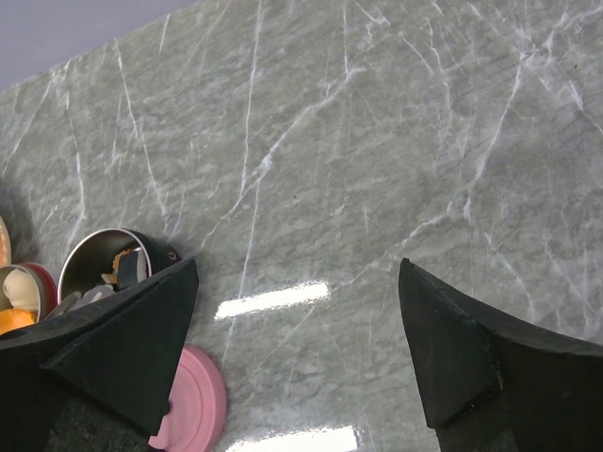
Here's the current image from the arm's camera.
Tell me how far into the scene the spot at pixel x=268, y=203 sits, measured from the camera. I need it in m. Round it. The depth is 0.41 metres.
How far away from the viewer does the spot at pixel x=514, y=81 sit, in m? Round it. Approximately 0.36 metres.
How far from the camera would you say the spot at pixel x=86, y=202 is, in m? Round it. About 0.49 metres from the camera.
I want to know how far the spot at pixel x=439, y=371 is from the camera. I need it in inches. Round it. Estimated at 4 inches.
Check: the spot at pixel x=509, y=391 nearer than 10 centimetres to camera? Yes.
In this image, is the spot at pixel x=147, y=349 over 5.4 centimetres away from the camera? Yes.
